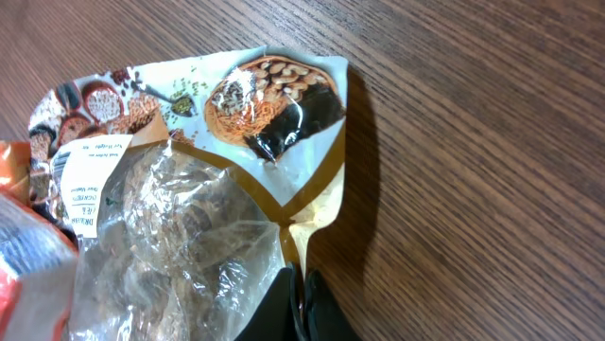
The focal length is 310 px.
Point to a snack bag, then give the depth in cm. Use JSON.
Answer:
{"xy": [190, 237], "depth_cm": 9.9}

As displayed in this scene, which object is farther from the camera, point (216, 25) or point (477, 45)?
point (216, 25)

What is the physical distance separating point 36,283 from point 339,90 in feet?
0.405

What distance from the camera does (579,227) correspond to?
0.080 metres

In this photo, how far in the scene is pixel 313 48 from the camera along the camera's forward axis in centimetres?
11.1

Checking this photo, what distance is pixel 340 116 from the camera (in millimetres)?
90

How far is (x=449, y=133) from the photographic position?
9.3 cm

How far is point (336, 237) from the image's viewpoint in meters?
0.106

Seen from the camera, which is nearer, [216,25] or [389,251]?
[389,251]

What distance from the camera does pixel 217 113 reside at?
102mm

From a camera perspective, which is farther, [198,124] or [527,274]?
[198,124]

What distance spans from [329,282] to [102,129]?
0.105 meters

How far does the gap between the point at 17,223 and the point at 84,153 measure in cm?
4.0

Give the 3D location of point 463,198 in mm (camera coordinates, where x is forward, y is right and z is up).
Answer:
(91, 49, -9)

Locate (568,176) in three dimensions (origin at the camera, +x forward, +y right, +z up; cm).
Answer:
(8.2, 7.2, -0.2)

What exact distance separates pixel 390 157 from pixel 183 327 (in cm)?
9.0

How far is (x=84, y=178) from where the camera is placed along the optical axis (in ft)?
0.378

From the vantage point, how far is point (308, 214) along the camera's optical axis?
0.312ft
